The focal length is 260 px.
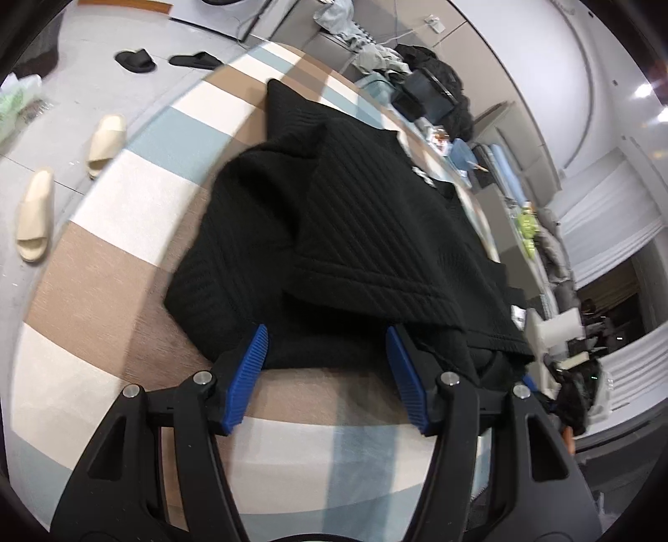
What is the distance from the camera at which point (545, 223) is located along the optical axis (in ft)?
7.161

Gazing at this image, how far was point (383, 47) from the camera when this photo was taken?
3.792 ft

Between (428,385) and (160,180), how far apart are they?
8.18 inches

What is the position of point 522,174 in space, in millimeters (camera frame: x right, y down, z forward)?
(2896, -1310, 2814)

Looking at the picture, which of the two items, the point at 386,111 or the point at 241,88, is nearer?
the point at 241,88

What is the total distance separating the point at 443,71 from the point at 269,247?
2.177 meters

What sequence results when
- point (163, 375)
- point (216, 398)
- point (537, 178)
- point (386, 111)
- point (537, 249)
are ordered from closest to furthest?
1. point (216, 398)
2. point (163, 375)
3. point (386, 111)
4. point (537, 249)
5. point (537, 178)

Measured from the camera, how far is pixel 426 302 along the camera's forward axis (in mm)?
138

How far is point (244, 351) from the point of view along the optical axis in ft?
0.301

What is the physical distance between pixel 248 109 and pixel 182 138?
3.96 inches

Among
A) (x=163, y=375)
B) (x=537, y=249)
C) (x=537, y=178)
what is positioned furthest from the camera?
(x=537, y=178)

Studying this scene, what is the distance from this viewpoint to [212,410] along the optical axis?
6.3cm

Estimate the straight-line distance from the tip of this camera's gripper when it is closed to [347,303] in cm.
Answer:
1.7

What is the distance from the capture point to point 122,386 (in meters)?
0.095

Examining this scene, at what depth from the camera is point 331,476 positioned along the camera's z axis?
14.6 cm

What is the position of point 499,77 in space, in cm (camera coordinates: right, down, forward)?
(202.8, -217.4, 188.5)

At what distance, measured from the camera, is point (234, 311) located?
0.142m

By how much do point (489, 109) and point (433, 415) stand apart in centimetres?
360.3

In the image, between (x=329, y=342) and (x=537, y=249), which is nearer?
(x=329, y=342)

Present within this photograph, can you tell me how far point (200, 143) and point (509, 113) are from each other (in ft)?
11.769

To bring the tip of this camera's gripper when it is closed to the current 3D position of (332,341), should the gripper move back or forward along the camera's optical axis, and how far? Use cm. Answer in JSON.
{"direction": "forward", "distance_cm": 3.6}

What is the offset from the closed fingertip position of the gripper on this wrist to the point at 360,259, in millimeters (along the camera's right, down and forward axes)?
(18, -37, 6)

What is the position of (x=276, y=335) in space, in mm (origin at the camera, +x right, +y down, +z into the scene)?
(-31, 45, 153)

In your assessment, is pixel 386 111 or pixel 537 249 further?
pixel 537 249

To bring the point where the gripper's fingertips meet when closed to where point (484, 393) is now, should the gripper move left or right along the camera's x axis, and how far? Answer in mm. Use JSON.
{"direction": "right", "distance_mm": 55}

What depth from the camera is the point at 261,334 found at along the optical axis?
110 mm

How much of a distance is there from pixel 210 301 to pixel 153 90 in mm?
1206
